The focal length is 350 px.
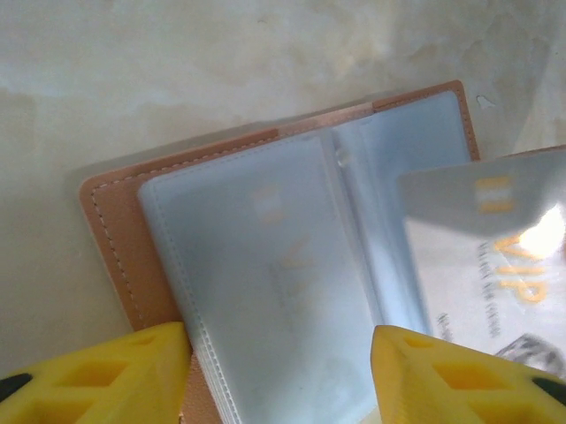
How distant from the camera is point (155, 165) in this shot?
0.310 ft

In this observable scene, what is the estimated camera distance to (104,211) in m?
0.088

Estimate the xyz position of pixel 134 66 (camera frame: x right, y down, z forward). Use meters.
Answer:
(-0.038, -0.040, 0.092)

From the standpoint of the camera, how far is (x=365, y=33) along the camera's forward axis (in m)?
0.133

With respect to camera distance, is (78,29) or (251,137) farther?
(251,137)

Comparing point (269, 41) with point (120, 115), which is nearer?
point (120, 115)

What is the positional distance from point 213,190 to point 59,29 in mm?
54

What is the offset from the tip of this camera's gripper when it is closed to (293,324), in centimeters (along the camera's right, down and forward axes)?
(0.4, -0.1, 1.2)

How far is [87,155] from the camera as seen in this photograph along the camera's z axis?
87 millimetres

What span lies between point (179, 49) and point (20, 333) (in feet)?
0.271

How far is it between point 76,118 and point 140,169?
0.019 metres

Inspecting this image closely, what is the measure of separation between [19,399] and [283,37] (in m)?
0.115

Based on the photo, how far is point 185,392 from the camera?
9.4cm

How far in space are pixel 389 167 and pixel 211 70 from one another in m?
0.071

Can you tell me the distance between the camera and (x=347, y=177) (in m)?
0.117

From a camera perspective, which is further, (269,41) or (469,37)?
(469,37)

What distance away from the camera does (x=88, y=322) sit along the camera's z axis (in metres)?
0.087

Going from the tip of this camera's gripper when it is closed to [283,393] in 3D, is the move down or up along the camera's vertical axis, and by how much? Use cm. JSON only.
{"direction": "down", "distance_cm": 2.0}

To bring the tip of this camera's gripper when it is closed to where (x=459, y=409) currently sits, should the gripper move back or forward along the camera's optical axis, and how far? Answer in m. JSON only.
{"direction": "back", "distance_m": 0.039}

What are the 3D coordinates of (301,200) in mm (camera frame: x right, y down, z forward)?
(7, -4, 107)

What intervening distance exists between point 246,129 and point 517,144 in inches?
6.41

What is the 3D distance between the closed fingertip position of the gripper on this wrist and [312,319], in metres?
0.018

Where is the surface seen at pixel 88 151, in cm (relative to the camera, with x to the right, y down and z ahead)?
(-4.7, -1.6, 8.7)

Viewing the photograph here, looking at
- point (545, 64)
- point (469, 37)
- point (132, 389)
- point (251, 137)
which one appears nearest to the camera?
point (132, 389)

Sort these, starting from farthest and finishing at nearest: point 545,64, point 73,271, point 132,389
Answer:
point 545,64
point 73,271
point 132,389

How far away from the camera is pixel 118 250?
9.0 centimetres

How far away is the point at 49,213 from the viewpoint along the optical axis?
82 millimetres
